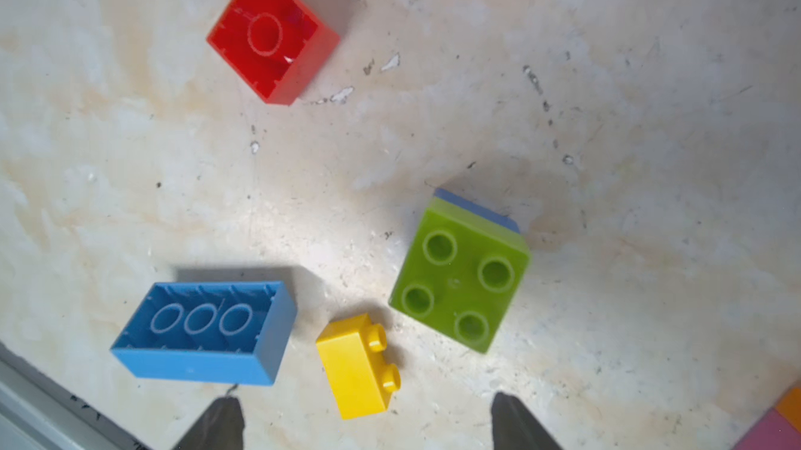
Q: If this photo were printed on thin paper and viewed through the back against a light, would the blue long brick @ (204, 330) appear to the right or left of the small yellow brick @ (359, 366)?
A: right
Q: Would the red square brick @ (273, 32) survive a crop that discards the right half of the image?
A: yes
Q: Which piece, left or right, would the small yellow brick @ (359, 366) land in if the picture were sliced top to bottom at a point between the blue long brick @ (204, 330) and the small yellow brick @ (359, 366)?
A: right
